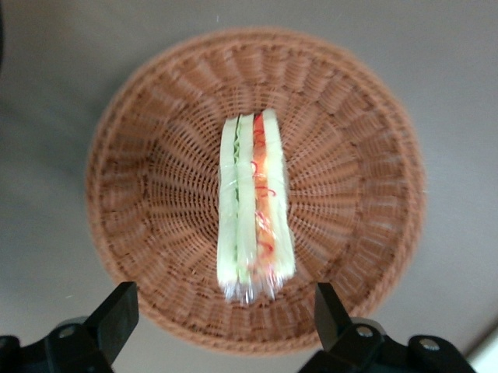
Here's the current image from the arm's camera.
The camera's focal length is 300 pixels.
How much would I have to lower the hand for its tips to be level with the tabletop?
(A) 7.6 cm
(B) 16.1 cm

(B) 16.1 cm

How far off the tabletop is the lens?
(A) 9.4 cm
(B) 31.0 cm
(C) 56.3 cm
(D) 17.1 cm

(B) 31.0 cm

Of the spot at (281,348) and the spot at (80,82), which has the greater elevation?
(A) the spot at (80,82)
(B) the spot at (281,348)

(B) the spot at (281,348)

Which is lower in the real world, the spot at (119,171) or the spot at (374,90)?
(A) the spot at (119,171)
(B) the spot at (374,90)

(A) the spot at (119,171)

